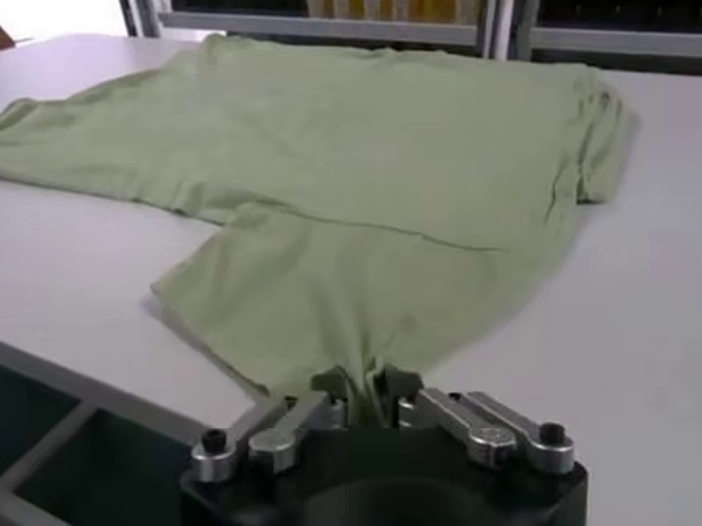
Identify whichever of the surface at (0,160) and the surface at (575,304) lies farther from the camera. Reply in plain English. The surface at (0,160), by depth.
How far does the shirt @ (317,152) lie from the point of view of this shot in metres? Reply in plain English. Looks like 0.444 m.
What is the distance between the camera and the surface at (550,42) in metres? Reply in plain English. Approximately 1.053 m.
Which is the far one, the surface at (14,433) or the surface at (233,132)? Reply in plain English. That's the surface at (14,433).
Tell me the distance between the camera and the surface at (654,109). In metres, please. Reply in plain English. The depth is 0.493 m.
The surface at (93,196) is less than 0.23 m from camera, true? no
